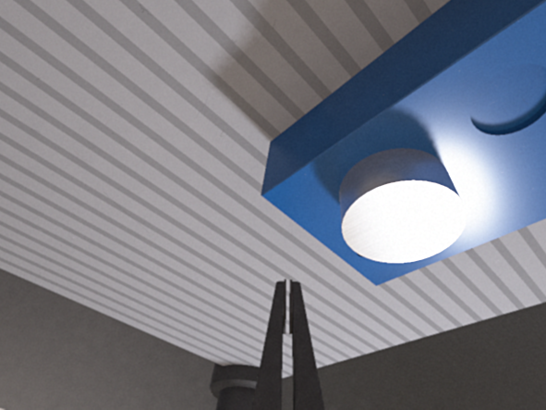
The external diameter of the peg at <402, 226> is 4.8 cm.
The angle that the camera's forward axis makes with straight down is 45 deg.
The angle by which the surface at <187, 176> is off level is 0 deg.
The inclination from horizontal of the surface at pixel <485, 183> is 0 deg.
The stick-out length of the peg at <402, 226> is 2.0 cm.
